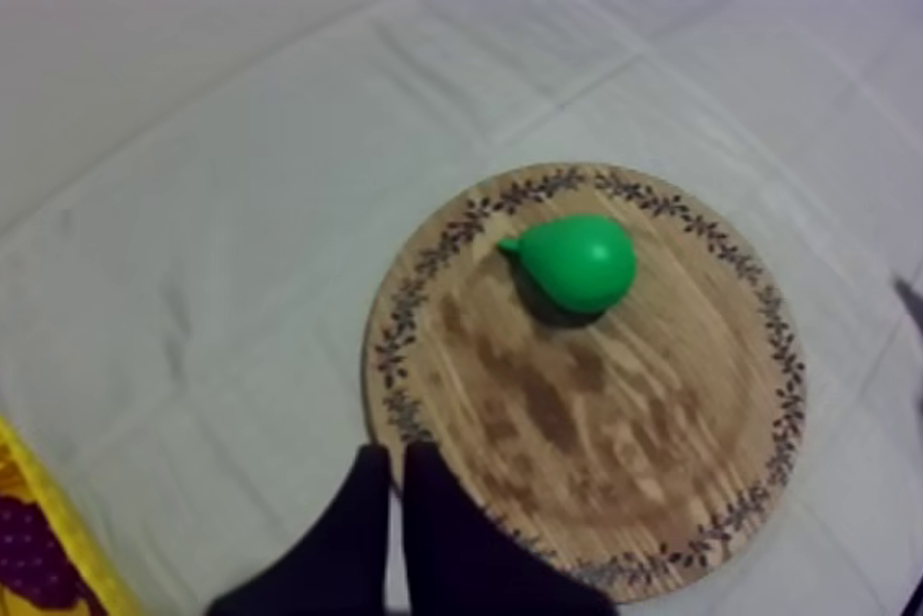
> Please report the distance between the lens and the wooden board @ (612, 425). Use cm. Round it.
about 39 cm
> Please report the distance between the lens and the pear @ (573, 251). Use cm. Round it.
about 40 cm
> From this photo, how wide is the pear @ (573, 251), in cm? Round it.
about 7 cm
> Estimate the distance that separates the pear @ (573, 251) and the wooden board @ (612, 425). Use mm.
about 117 mm
